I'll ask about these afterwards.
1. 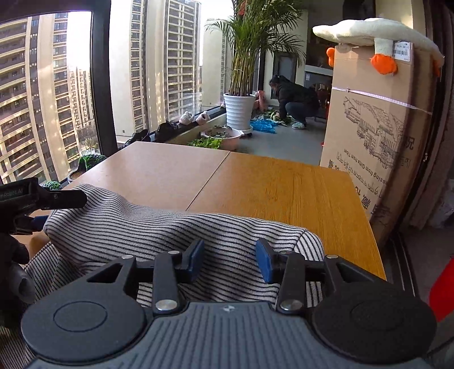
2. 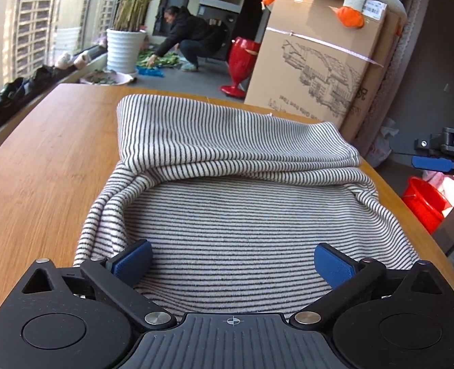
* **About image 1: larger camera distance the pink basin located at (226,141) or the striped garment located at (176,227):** the pink basin
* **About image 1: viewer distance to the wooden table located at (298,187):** 34 cm
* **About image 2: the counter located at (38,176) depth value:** 18 cm
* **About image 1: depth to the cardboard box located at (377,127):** 55 cm
